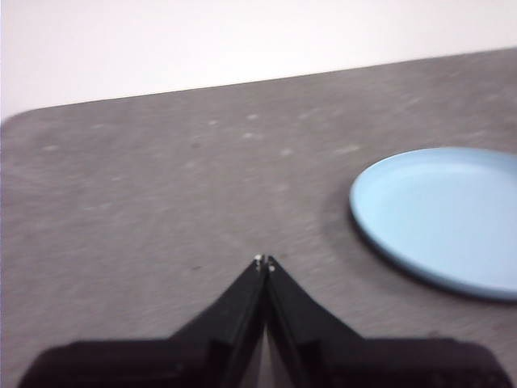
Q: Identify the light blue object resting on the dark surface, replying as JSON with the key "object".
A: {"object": "plate"}
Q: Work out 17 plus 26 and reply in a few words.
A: It is 43
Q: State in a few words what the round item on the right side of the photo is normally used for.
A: Serving or holding food
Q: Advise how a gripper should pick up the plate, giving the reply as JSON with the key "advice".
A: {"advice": "Grasp it by the rim with one finger above and one below, and keep it level while lifting."}
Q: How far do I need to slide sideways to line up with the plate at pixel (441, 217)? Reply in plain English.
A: My estimate is 15.7 cm to the right.
